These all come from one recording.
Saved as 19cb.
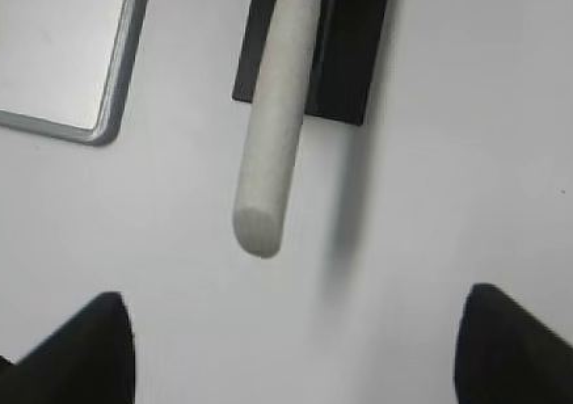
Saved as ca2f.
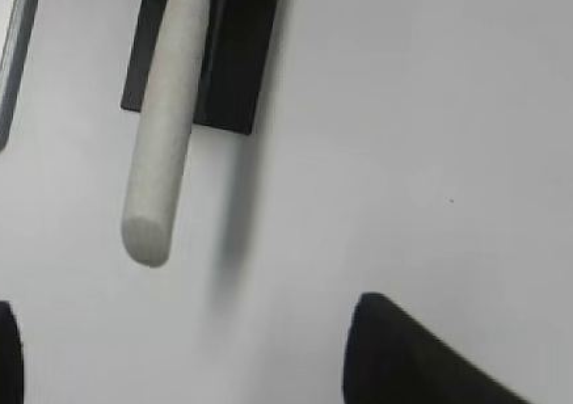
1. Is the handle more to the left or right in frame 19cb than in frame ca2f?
right
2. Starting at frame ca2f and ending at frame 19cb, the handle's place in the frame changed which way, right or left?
right
